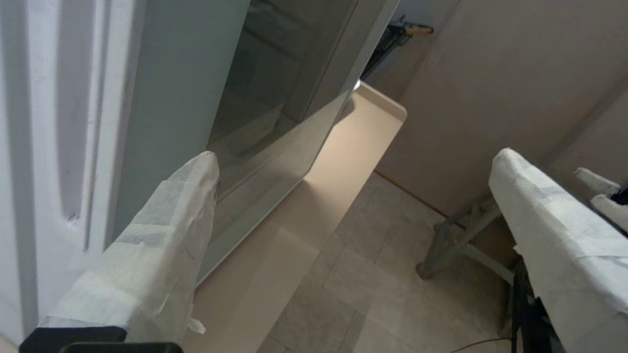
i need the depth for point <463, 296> 199.2 centimetres
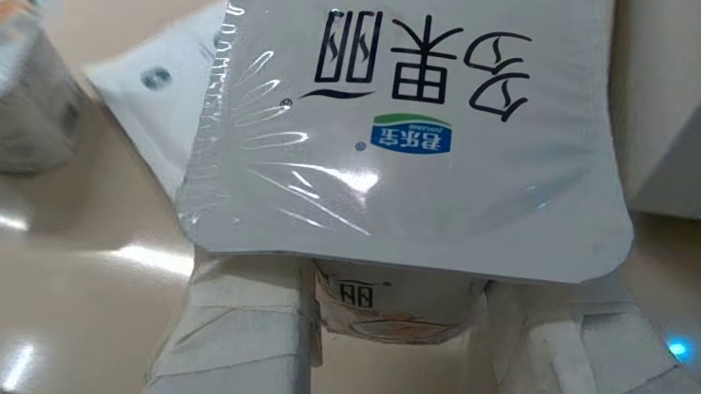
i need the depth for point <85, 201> 24.2 centimetres
